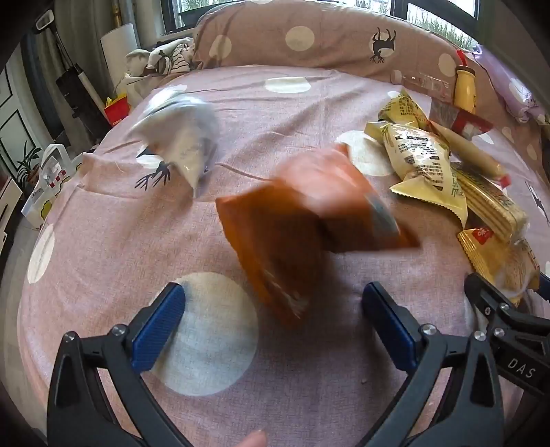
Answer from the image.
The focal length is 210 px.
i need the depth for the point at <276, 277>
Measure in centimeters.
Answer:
9.0 centimeters
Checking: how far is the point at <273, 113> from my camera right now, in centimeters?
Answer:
20.8 centimeters
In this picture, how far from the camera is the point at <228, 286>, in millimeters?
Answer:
108 millimeters
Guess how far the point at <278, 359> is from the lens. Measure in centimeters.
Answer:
8.6 centimeters
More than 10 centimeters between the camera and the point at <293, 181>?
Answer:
no
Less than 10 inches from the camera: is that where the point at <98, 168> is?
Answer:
yes
